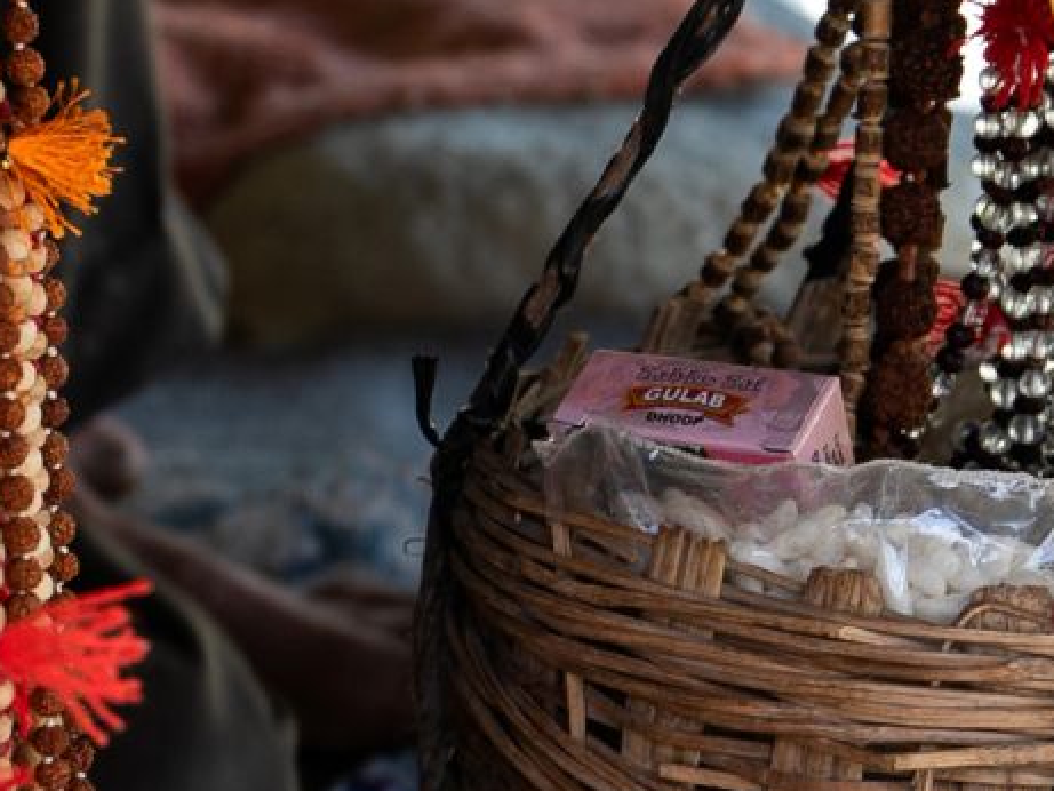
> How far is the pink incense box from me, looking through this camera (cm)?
roughly 82.8 cm
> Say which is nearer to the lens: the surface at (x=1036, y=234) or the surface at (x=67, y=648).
the surface at (x=67, y=648)
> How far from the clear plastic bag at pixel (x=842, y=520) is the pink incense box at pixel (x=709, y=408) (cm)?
roughly 5.4 cm
